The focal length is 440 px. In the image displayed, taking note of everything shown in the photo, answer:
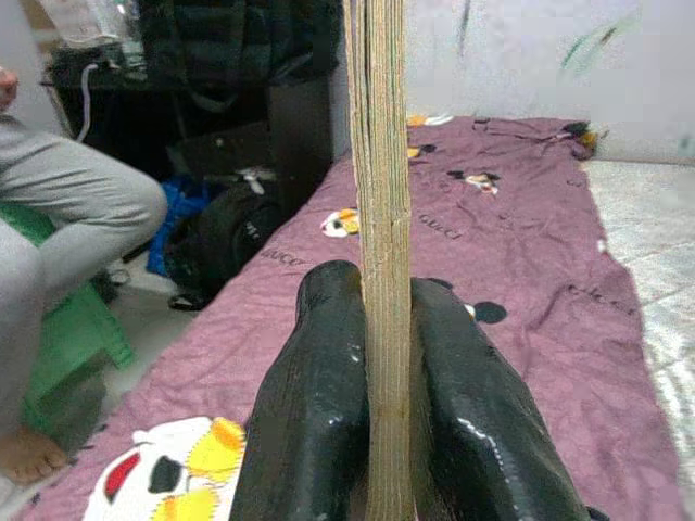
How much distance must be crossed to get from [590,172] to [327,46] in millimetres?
715

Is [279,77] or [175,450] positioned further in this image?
[279,77]

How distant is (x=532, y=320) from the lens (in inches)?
23.34

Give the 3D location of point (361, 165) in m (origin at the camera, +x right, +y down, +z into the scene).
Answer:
(0.002, -0.017, 0.081)

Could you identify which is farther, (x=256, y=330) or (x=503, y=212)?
(x=503, y=212)

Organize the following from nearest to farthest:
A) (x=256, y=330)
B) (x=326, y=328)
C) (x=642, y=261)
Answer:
(x=326, y=328) < (x=256, y=330) < (x=642, y=261)

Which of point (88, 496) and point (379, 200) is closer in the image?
point (379, 200)

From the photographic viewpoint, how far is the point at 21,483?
855 mm

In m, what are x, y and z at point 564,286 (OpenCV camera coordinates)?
(0.318, 0.037, 0.654)

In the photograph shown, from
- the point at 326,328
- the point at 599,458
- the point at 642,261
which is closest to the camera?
the point at 326,328

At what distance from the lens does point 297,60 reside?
0.971 metres

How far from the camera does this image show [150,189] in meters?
0.897

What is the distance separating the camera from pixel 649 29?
39.85 inches

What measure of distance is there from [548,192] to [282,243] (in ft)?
1.864

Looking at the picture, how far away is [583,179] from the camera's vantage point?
1009 mm

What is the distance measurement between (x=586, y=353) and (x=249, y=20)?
2.899ft

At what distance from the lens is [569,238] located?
77.2cm

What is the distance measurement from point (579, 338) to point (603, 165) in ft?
2.458

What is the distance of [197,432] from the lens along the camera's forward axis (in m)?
0.459

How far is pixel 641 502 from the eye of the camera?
14.53 inches

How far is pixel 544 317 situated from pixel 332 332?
598 mm

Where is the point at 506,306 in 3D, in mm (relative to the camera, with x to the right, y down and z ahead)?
(222, 65, 626)

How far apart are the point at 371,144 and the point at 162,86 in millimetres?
1167
